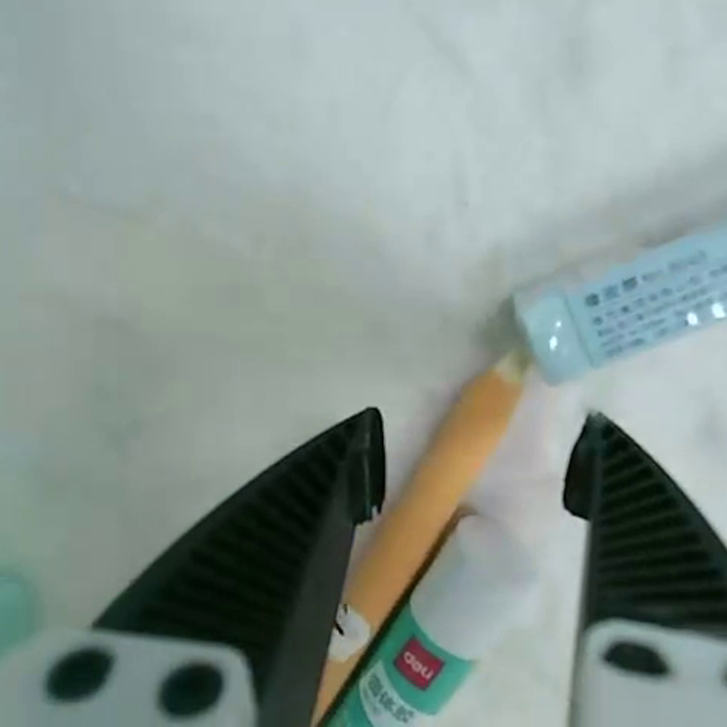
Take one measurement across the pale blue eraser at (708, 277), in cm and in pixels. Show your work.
True size ≈ 1.9 cm
Edges: (692, 235), (725, 319)
Size in pixels = √((725 - 692)² + (319 - 235)²) = 90 px
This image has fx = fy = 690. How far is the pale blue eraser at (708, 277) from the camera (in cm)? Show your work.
Depth = focal length × true size / size in pixels = 690 × 1.9 / 90 = 14.6 cm
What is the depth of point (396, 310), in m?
0.15
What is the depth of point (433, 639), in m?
0.16
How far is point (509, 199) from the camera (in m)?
0.14
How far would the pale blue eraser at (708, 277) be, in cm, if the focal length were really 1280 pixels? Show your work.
Depth = focal length × true size / size in pixels = 1280 × 1.9 / 90 = 27.0 cm
